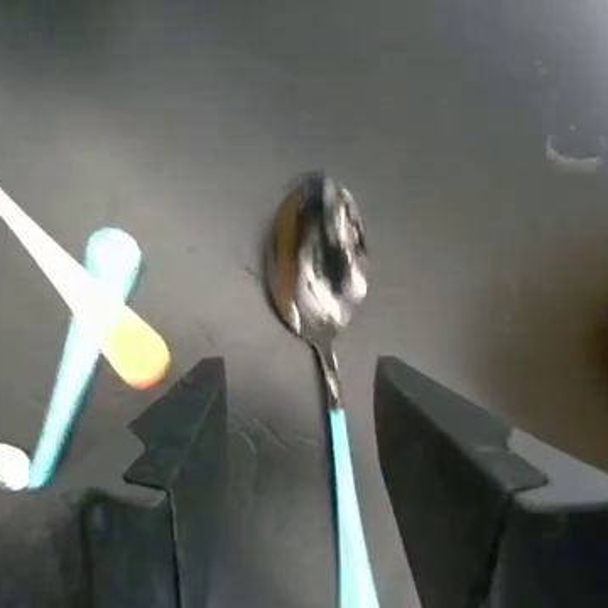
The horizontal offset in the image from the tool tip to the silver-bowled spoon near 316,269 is 13 mm to the right.
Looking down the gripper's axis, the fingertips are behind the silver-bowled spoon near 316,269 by 78 mm.
